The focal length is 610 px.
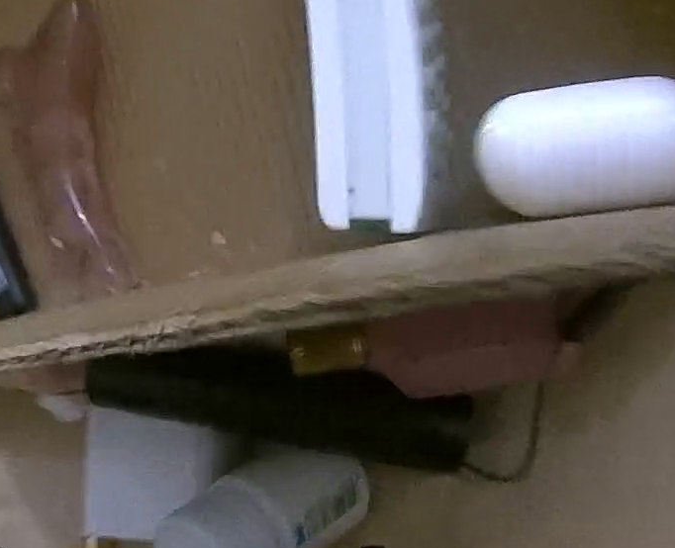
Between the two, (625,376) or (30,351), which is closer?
(30,351)

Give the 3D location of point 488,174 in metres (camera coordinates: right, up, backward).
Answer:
(0.026, 0.018, -0.102)

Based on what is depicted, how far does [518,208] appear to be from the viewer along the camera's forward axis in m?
0.101

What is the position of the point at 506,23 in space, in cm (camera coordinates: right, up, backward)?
(4.4, 6.3, -13.9)

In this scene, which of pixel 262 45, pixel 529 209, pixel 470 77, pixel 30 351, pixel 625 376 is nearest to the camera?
pixel 30 351

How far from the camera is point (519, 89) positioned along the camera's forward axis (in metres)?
0.139

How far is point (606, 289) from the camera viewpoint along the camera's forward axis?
0.126 meters

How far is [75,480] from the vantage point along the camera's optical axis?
0.170 meters

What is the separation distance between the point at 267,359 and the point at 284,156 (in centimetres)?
5.9

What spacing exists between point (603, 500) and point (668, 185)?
68 mm

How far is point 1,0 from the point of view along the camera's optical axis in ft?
0.645

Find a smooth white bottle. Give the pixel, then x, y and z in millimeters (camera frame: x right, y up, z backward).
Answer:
(256, 533), at (-15, -51, -112)

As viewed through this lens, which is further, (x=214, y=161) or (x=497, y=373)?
(x=214, y=161)

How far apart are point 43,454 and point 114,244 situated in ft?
0.244

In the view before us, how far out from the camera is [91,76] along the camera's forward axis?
180 mm

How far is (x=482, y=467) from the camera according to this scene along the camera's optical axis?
13.0 centimetres

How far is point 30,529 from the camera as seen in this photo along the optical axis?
17.4 cm
